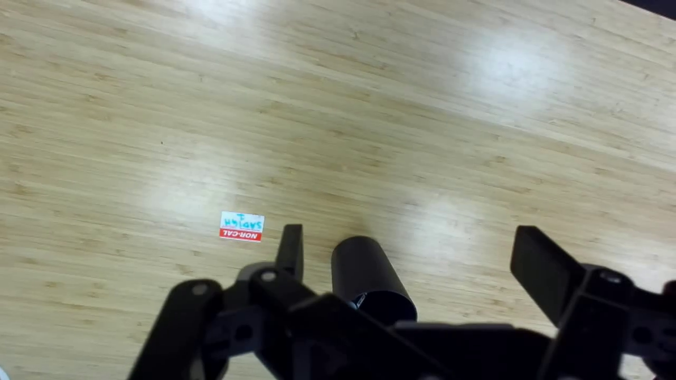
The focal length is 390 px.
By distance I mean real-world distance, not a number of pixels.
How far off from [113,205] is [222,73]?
202 millimetres

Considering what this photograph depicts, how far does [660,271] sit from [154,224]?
72.7 cm

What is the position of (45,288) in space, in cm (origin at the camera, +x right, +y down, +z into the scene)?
(-36.4, 12.0, 48.1)

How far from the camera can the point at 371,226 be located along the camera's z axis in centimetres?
49.8

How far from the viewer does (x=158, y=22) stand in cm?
37.2

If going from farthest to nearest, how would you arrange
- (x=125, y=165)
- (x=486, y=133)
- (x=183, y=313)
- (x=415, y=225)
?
(x=415, y=225)
(x=486, y=133)
(x=125, y=165)
(x=183, y=313)

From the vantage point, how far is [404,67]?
0.416m

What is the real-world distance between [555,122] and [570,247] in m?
0.196

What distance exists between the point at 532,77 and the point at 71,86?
488 millimetres

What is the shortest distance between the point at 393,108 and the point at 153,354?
0.387 metres

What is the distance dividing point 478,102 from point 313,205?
0.226 meters

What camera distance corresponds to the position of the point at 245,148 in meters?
0.435

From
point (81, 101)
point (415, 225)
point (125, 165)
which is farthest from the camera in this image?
point (415, 225)

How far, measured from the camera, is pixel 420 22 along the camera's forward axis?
0.398 meters

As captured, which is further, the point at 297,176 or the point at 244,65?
the point at 297,176

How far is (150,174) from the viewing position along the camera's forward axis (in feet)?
1.428

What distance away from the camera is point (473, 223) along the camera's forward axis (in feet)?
1.686

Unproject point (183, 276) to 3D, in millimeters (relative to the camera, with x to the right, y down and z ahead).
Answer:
(-199, 109, 497)

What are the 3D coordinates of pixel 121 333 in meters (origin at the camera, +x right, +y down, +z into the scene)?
(-0.294, 0.192, 0.524)

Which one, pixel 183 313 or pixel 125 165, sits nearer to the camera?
pixel 183 313

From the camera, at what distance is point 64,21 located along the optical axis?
1.199ft

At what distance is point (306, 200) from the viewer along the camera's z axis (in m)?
0.472

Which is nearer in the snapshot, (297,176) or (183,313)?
(183,313)
